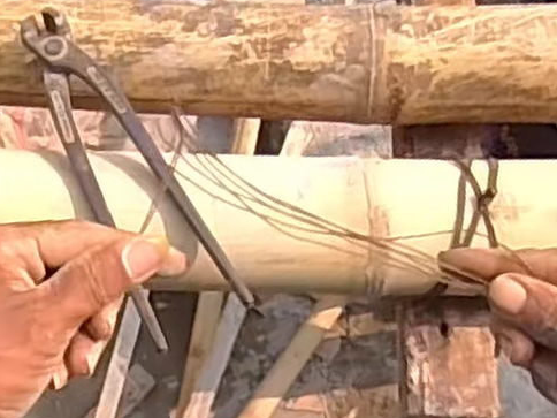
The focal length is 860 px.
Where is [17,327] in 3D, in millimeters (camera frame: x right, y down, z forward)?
(-99, 45, 320)

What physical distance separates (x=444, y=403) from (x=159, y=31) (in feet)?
0.96

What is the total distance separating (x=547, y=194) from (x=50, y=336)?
301 millimetres

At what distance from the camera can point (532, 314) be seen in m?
0.38

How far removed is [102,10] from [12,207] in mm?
138

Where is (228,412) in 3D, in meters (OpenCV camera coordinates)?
(-0.155, 0.623, 2.623)

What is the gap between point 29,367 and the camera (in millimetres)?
323

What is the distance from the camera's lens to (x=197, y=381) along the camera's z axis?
8.024 feet

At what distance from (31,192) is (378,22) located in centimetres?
23.7

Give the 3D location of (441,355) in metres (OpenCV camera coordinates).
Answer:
(0.102, 0.093, 0.553)

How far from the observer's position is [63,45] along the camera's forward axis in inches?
20.22

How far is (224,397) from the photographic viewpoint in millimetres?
2618

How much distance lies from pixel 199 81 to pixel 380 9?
0.396 feet

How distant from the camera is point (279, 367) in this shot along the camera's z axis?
104.39 inches

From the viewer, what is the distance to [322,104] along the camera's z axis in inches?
21.44

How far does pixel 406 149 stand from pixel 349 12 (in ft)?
0.36

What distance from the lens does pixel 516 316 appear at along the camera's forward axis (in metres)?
0.38

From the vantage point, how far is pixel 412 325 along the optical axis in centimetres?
55.9
